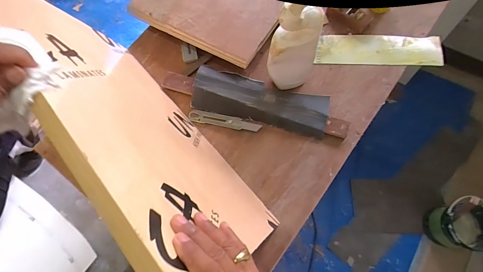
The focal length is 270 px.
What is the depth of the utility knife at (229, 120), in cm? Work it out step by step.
Edges: (188, 114), (260, 128)
Real span across the line of sight ≈ 16.9 cm
Span in pixels = √((260 − 188)² + (128 − 114)²) = 73 px
Depth = focal length × real span / span in pixels = 270 × 16.9 / 73 = 62.5 cm
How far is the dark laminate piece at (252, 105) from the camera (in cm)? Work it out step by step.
Edges: (193, 85), (327, 119)
Real span across the line of sight ≈ 31.4 cm
Span in pixels = √((327 − 193)² + (119 − 85)²) = 138 px
Depth = focal length × real span / span in pixels = 270 × 31.4 / 138 = 61.4 cm
